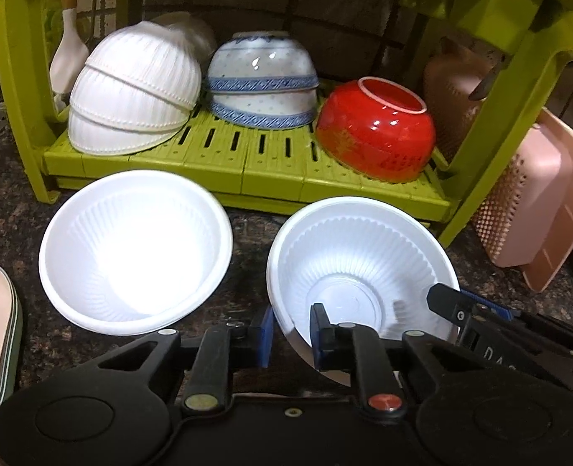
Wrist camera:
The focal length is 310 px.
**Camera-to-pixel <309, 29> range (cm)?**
I'd say 40.0cm.

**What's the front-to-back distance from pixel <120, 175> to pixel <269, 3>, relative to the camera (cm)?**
Estimated 16.1cm.

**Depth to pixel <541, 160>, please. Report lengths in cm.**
It's roughly 19.4cm from the lens.

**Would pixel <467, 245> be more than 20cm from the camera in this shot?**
Yep.

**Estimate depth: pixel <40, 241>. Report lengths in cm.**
Pixel <40, 241> sits about 22.3cm away.

